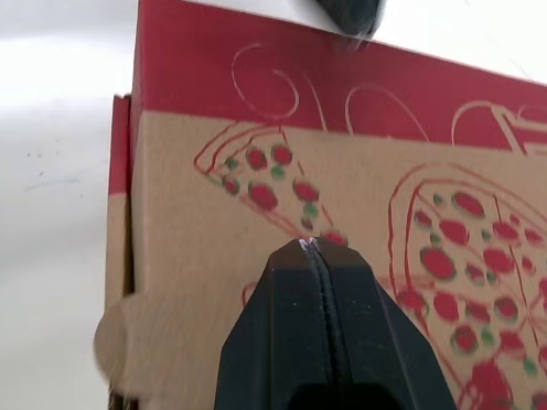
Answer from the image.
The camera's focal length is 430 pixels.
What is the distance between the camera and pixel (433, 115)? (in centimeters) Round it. 16 cm.
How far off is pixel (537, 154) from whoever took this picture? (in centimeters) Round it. 17 cm.
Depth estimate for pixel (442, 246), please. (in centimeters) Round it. 13 cm.
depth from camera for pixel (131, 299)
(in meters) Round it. 0.09 m.
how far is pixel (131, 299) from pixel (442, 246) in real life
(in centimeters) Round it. 9 cm.
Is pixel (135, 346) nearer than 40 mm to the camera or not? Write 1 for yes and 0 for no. 0
